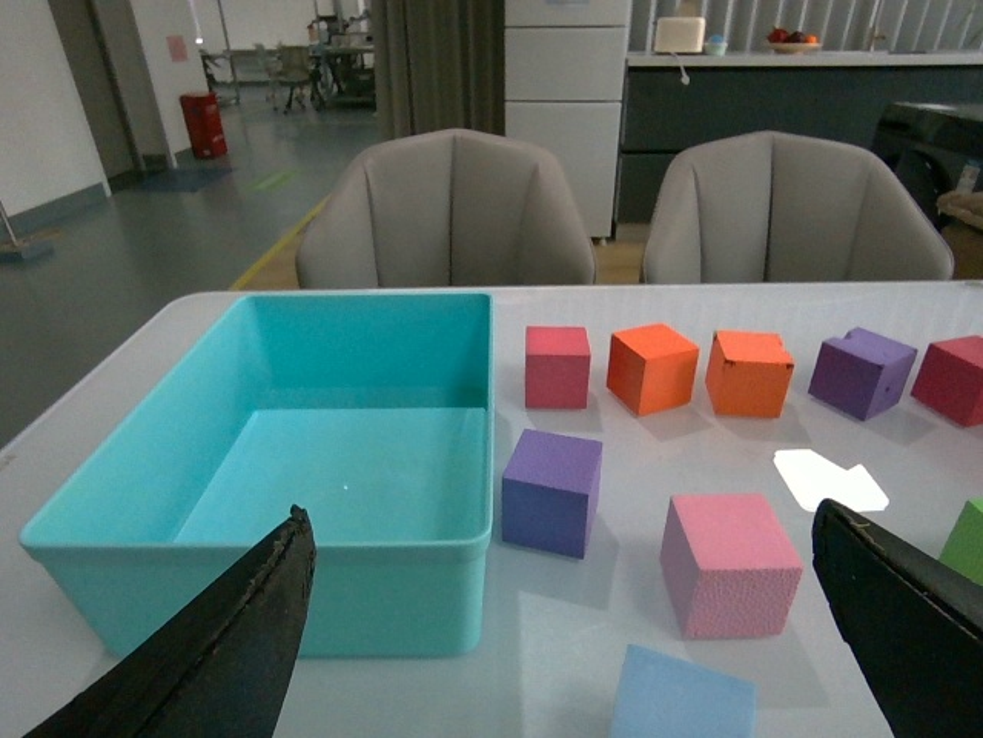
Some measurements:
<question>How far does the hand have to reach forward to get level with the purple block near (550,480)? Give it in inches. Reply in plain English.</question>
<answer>The along-axis distance from the fingertips to the purple block near (550,480) works out to 9.2 in.</answer>
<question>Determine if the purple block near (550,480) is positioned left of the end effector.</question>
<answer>no</answer>
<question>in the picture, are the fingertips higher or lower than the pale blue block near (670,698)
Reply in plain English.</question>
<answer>The fingertips are higher in the picture.</answer>
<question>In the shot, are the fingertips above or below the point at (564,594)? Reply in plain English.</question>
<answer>In the shot, the fingertips are above the point at (564,594).</answer>
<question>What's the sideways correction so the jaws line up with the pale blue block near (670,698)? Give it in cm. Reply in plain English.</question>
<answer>The side offset from the fingertips to the pale blue block near (670,698) works out to 7.1 cm to the right.</answer>
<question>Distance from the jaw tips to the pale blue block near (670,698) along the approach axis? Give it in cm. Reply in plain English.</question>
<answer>The forward offset of the pale blue block near (670,698) from the gripper's fingertips along the approach axis is 8.6 cm.</answer>
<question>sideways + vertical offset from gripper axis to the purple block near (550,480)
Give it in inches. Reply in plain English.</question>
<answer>To center the purple block near (550,480) on the tool axis, the gripper moves 1.2 in to the right and 7.4 in down.</answer>
